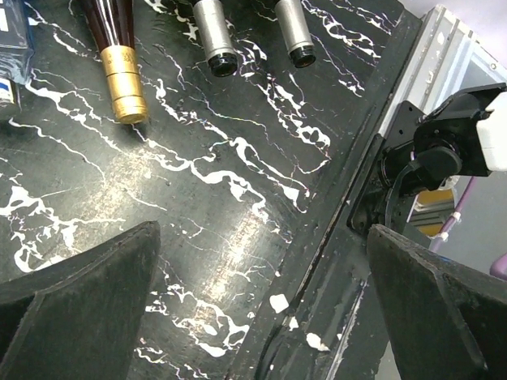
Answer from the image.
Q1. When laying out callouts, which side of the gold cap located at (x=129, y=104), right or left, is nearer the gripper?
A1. Right

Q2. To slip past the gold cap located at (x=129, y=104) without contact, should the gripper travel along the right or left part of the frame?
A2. Right

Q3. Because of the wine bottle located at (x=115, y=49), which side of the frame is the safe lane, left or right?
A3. Right

